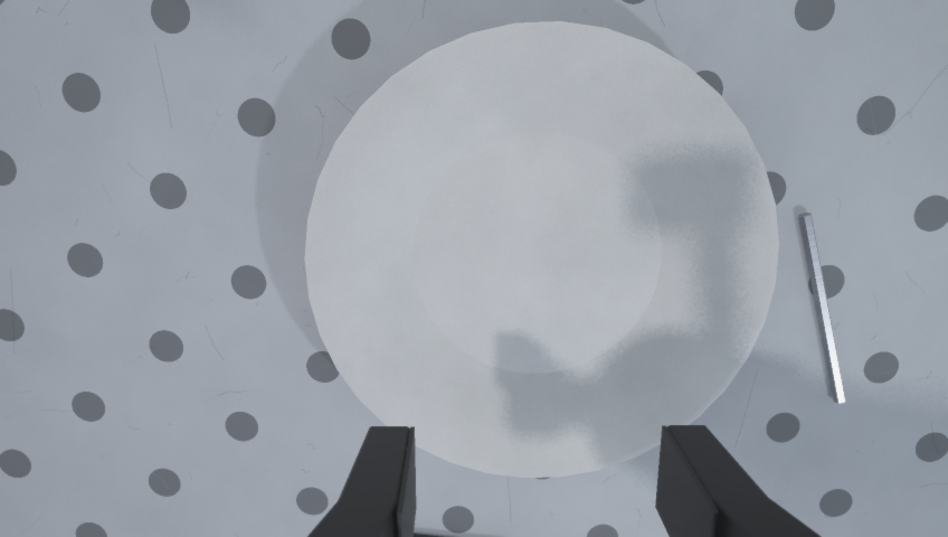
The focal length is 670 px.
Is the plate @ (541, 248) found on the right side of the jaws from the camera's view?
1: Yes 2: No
1: Yes
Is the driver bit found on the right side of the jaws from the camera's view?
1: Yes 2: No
1: Yes
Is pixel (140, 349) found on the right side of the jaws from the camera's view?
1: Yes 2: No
2: No
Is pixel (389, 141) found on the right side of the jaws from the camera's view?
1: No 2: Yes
1: No
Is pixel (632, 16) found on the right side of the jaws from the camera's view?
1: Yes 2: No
1: Yes
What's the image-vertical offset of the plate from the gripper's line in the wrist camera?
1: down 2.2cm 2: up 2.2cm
2: up 2.2cm
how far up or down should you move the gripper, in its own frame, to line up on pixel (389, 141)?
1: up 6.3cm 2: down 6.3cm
1: up 6.3cm
